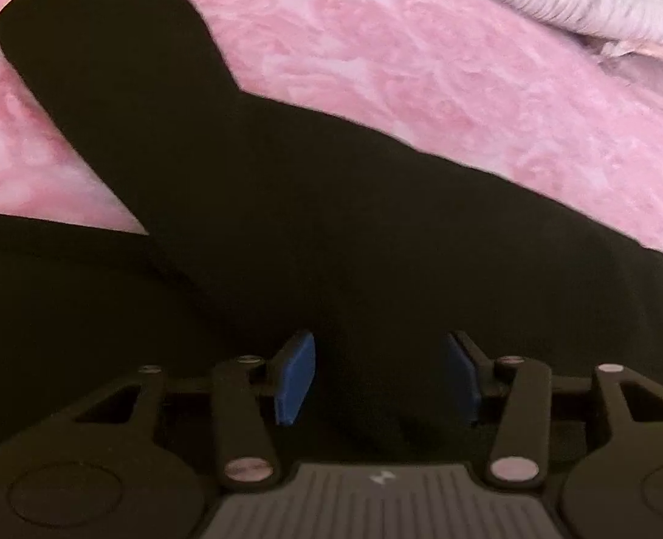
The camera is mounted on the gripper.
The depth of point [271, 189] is 0.200 m.
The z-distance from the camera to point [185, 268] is 0.169 m.
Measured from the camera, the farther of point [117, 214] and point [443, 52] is point [443, 52].
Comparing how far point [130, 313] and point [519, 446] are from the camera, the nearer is point [519, 446].
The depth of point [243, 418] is 0.081 m.
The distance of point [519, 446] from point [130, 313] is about 0.138 m.
